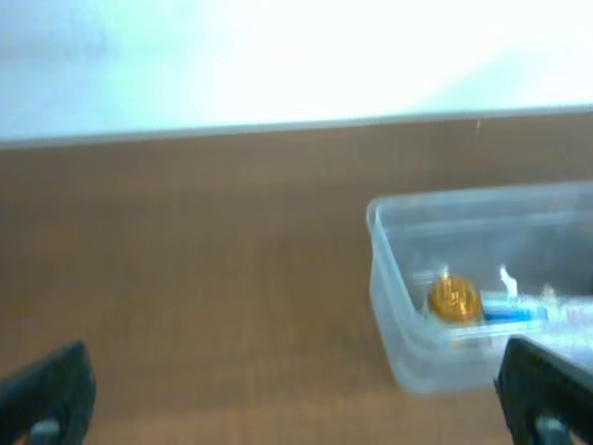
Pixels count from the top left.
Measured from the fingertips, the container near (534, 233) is 0.367 m away.
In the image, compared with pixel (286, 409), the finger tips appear higher.
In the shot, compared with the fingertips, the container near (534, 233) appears higher.
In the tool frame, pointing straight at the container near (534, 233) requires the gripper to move down.
